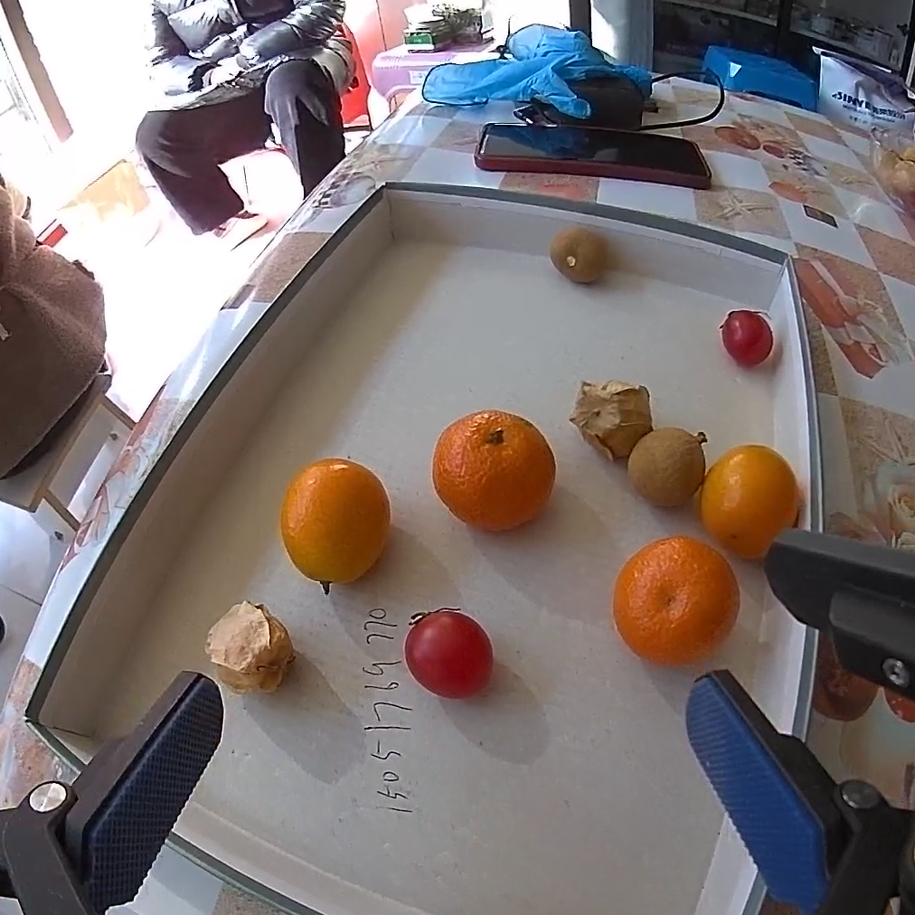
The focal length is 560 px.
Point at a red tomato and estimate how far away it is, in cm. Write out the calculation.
Position in the image: (448, 650)
Opposite edges: (404, 654), (492, 654)
Span in pixels = 492 − 404 = 88 px
True span ≈ 2.3 cm
Depth = focal length × true span / span in pixels = 560 × 2.3 / 88 = 14.6 cm
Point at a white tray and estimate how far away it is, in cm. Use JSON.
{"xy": [539, 842], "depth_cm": 13.3}
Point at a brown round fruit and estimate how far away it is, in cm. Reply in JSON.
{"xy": [665, 466], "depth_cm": 16.7}
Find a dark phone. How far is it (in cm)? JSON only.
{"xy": [509, 148], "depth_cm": 31.6}
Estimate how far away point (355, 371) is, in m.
0.225
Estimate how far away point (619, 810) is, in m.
0.135
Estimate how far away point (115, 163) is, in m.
1.154
